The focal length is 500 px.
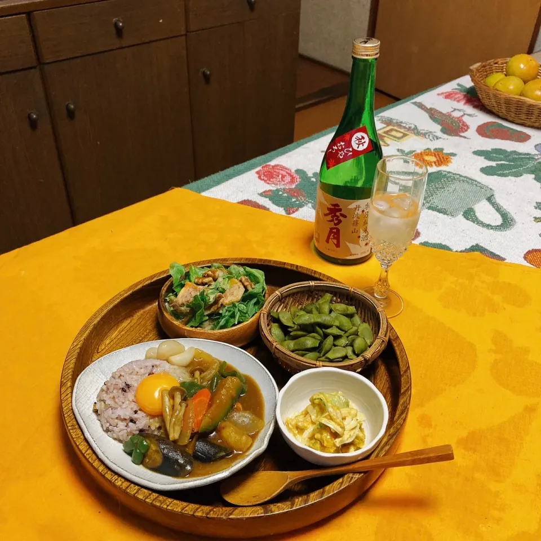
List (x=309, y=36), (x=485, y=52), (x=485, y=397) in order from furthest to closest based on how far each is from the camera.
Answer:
(x=309, y=36)
(x=485, y=52)
(x=485, y=397)

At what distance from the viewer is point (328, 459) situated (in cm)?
62

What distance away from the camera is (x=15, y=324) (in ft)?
2.96

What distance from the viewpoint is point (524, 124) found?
1.63 m

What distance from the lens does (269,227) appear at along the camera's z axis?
117 centimetres

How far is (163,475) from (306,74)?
14.0ft

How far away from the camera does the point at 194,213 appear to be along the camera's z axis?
121cm

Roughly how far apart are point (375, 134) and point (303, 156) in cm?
47

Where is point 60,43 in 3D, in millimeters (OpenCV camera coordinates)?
(-758, -821, 1789)

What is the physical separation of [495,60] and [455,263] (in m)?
1.16

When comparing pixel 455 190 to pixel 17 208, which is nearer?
pixel 455 190

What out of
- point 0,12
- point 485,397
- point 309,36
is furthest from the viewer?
point 309,36

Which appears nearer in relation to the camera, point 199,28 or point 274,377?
point 274,377

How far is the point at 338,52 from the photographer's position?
4211mm

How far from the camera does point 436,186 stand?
4.45 ft

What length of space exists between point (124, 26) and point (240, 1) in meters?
0.58

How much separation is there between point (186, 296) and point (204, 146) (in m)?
1.78

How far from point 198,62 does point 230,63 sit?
0.60 ft

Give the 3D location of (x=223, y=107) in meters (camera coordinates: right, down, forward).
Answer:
(-0.23, -0.80, 2.45)

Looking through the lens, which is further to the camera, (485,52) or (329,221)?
(485,52)

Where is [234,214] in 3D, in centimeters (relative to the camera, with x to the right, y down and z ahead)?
(-9, -14, 121)

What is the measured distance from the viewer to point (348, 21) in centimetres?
402

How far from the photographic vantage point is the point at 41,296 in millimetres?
969
